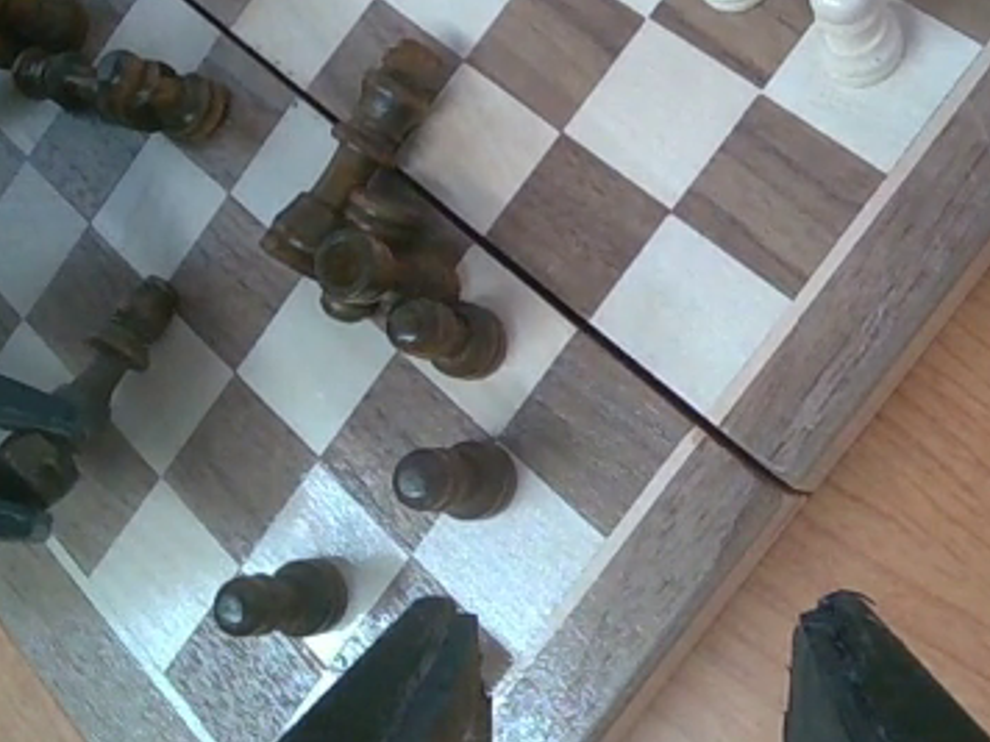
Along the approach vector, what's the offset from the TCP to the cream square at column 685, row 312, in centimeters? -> 11.7 centimeters.
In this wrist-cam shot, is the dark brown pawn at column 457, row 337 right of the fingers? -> No.
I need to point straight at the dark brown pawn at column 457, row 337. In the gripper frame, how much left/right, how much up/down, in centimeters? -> 3.4 centimeters left and 3.1 centimeters down.
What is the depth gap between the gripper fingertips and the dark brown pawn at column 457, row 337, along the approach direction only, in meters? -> 0.111 meters.
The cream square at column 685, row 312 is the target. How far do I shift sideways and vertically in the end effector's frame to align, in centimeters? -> 0.9 centimeters right and 2.8 centimeters down.
